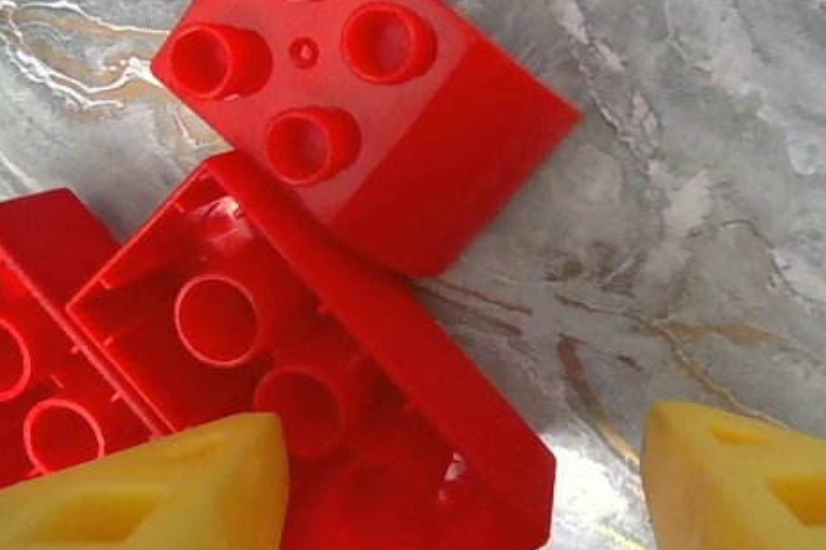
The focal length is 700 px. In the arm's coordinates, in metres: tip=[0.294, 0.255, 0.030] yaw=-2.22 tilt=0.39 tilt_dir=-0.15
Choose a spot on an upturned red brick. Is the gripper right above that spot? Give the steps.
Upturned red brick: pixel (328, 398)
Going straight down, the gripper lands at: (463, 439)
Offset right in the image ~ -0.018 m
Offset up in the image ~ 0.007 m
Image right, in the arm's axes = (cos(yaw), sin(yaw)) = (cos(-2.22), sin(-2.22)) = (-0.605, -0.797)
Image up, in the arm's axes = (-sin(yaw), cos(yaw)) = (0.797, -0.605)
Move = offset right * image right + offset up * image up = -0.018 * (-0.605, -0.797) + 0.007 * (0.797, -0.605) = (0.016, 0.010) m
New position = tip + move = (0.294, 0.255) + (0.016, 0.010) = (0.310, 0.265) m
Length of the move = sqrt(0.016**2 + 0.010**2) = 0.019 m
Lined up (within 0.02 m)? 0.019 < 0.02, so yes
